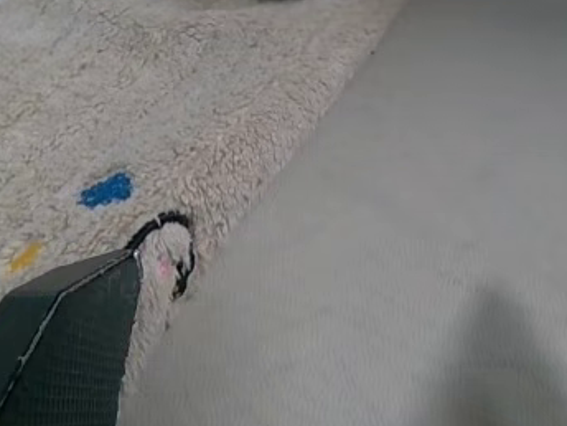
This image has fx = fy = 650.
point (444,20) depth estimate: 0.183 meters
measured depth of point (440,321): 0.117 meters
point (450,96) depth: 0.161 meters
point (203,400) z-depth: 0.105 meters
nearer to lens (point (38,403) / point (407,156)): Point (38,403)
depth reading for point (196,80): 0.152 meters
